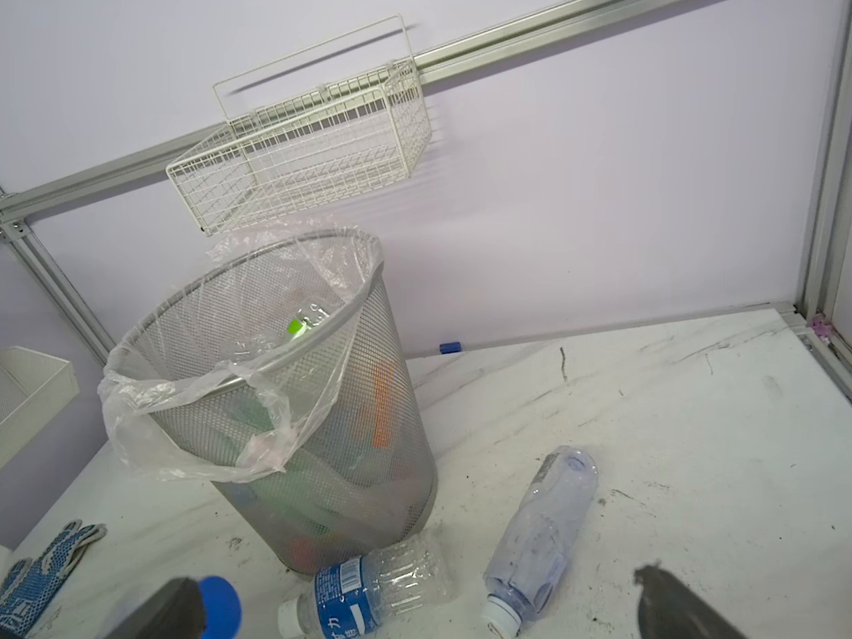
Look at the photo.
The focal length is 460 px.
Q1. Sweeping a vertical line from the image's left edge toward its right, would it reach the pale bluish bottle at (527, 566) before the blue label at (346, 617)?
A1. No.

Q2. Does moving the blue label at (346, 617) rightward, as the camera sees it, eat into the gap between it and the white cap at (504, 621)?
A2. Yes.

